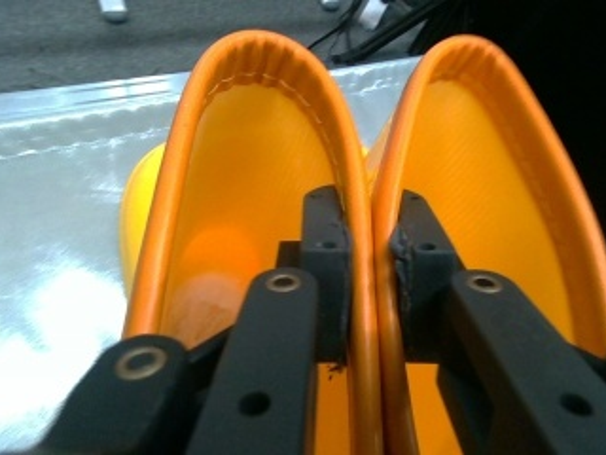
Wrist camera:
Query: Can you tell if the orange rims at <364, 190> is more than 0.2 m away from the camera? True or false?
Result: false
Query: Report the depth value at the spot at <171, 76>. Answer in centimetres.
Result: Its depth is about 121.4 cm.
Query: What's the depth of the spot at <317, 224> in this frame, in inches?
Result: I'd estimate 3.8 in.
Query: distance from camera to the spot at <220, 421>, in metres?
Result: It's 0.049 m away.
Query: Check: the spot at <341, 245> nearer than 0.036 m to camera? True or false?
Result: false
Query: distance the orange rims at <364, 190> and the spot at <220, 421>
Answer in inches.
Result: It's about 2.6 in.
